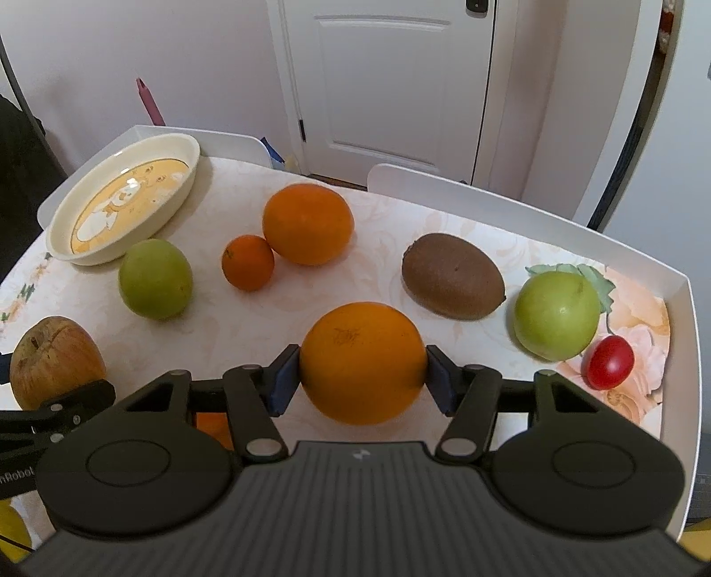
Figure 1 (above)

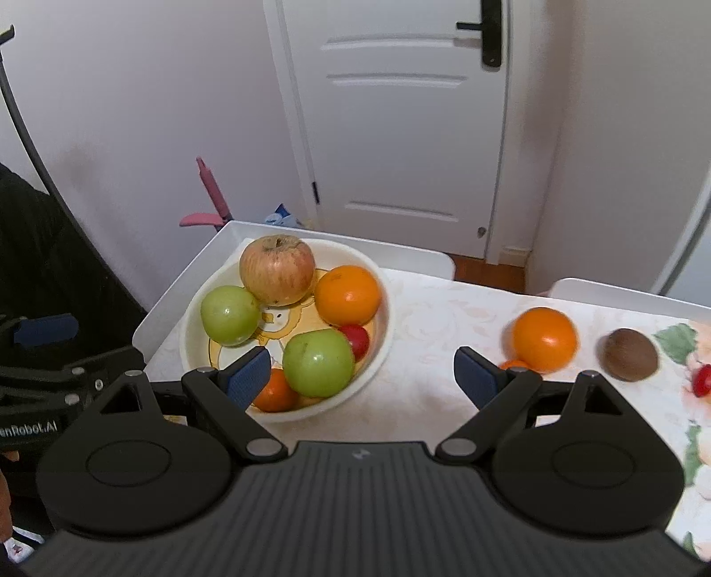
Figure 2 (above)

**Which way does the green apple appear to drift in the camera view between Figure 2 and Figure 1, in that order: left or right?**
right

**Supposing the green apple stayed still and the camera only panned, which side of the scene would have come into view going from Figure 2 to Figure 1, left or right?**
left

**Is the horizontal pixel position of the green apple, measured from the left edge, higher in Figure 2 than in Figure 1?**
no

